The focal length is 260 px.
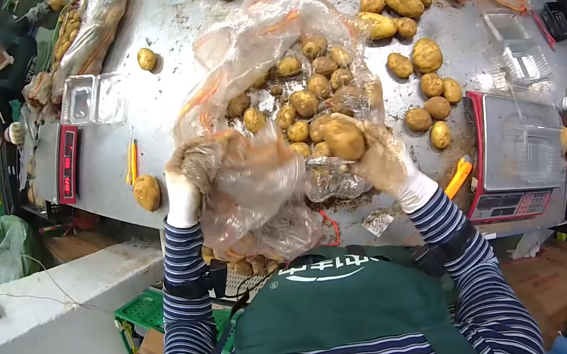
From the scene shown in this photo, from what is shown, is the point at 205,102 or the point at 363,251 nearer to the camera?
the point at 363,251

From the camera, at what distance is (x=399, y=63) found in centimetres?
51.1

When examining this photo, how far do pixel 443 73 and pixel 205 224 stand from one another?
655 millimetres

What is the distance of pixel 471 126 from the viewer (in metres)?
0.522

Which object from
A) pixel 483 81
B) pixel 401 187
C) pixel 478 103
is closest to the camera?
pixel 401 187

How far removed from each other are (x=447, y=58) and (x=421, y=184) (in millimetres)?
454

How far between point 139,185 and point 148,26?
0.537 metres

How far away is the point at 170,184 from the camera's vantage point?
35.3 centimetres

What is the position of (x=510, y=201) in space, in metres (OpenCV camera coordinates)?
(0.570, 0.081, 0.461)

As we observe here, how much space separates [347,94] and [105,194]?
820mm

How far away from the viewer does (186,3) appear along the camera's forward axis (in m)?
0.655

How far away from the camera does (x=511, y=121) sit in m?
0.408

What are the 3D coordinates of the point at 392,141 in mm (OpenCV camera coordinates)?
(145, -45, 317)

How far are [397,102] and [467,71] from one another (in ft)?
0.803

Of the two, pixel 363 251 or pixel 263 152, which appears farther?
pixel 363 251

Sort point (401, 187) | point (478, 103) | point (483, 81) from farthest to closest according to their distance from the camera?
point (483, 81) → point (478, 103) → point (401, 187)

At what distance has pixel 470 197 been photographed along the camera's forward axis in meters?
0.500

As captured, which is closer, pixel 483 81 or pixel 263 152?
pixel 263 152

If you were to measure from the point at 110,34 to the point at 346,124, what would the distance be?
0.891 m

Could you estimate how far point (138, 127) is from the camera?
0.700 metres

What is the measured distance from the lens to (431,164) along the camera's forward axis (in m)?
0.549

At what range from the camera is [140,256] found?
137.9 centimetres

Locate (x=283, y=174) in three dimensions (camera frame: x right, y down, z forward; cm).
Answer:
(0.1, -0.5, 44.4)
